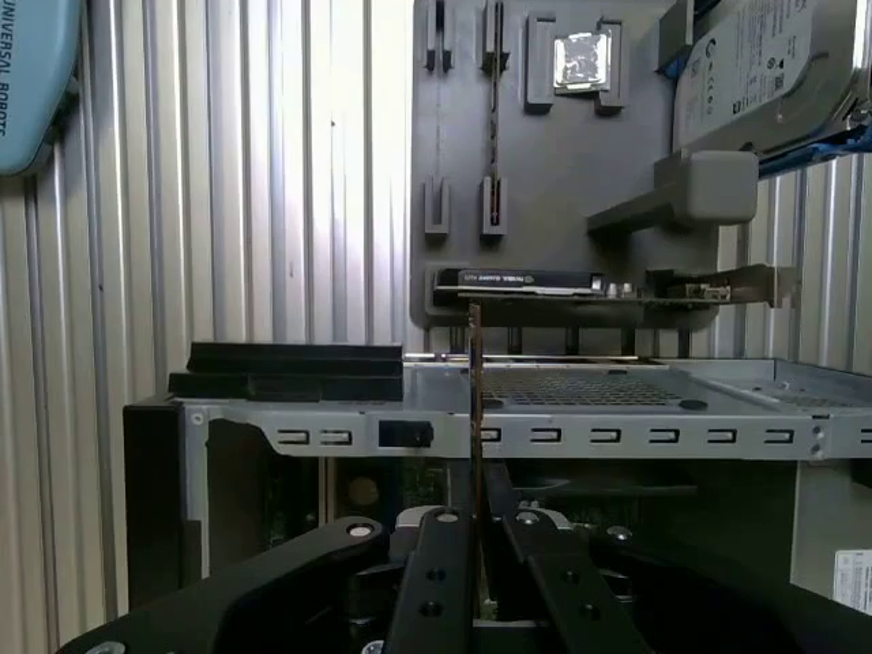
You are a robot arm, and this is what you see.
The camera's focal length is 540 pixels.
If I tell someone standing where the camera is to look right of the square metal processor socket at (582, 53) to find the hard drive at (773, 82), is that correct advice?
A: yes
B: no
A

To centre the square metal processor socket by extending the frame, which side should I extend, right or left?
A: left
B: right
B

Dragging the hard drive to the left in the image: toward the centre or away from the centre?
A: toward the centre
B: away from the centre
A

